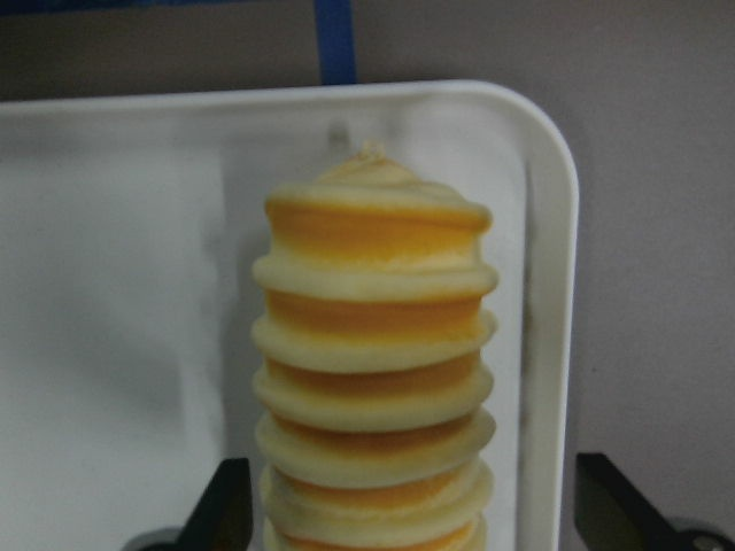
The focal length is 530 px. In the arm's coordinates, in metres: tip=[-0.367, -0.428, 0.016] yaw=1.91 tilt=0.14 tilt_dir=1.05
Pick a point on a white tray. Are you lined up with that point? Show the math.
White tray: pixel (133, 229)
Spot straight below the gripper: (409, 467)
Error right in the image ≈ -0.077 m
Error up in the image ≈ 0.072 m
Image right, in the arm's axes = (cos(yaw), sin(yaw)) = (cos(1.91), sin(1.91)) = (-0.333, 0.943)
Image up, in the arm's axes = (-sin(yaw), cos(yaw)) = (-0.943, -0.333)
Move = error right · image right + error up · image up = -0.077 · (-0.333, 0.943) + 0.072 · (-0.943, -0.333) = (-0.042, -0.097) m
New position = tip + move = (-0.367, -0.428) + (-0.042, -0.097) = (-0.409, -0.525) m
Length of the move = √((-0.042)² + (-0.097)²) = 0.106 m
Lined up (within 0.02 m)? 0.106 ≥ 0.02, so no
